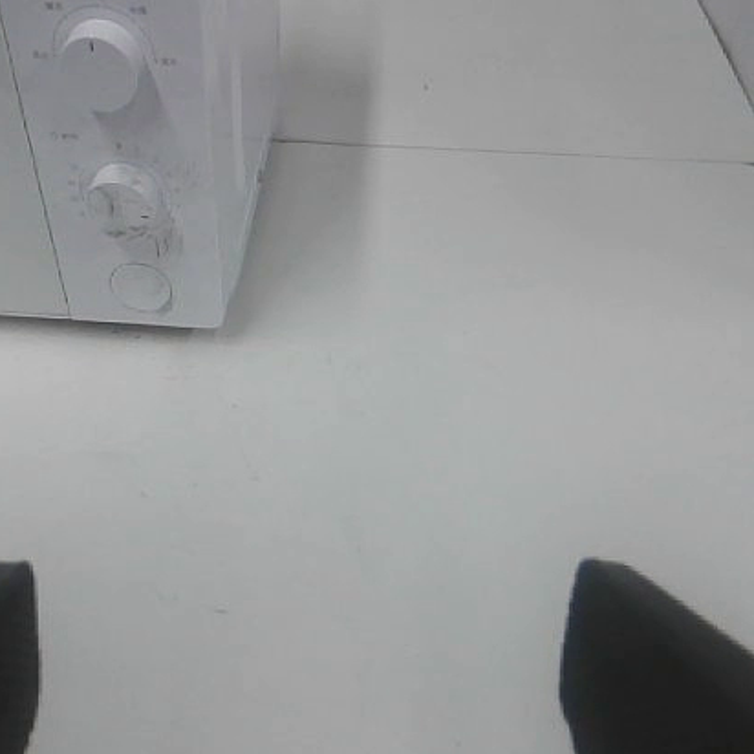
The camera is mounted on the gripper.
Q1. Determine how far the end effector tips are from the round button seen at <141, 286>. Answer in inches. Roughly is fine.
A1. Approximately 17 in.

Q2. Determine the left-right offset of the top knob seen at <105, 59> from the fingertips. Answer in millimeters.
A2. My estimate is 81 mm to the left.

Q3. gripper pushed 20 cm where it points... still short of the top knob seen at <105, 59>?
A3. Yes.

